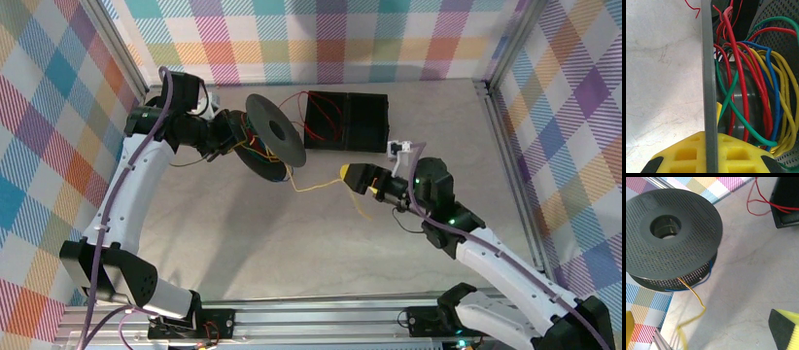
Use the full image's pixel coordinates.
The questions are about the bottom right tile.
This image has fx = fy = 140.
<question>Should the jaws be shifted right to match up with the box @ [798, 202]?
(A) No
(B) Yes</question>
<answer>B</answer>
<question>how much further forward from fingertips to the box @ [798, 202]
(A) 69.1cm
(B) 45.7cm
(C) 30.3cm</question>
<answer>C</answer>
